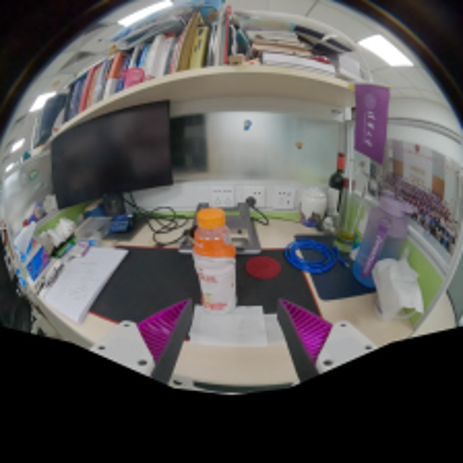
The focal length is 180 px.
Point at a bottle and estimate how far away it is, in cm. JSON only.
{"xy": [213, 255], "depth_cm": 24.9}
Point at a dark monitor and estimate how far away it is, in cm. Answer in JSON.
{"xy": [127, 149], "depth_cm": 50.5}
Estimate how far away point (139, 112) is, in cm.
45.6
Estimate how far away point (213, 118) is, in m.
0.559
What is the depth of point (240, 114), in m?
0.548
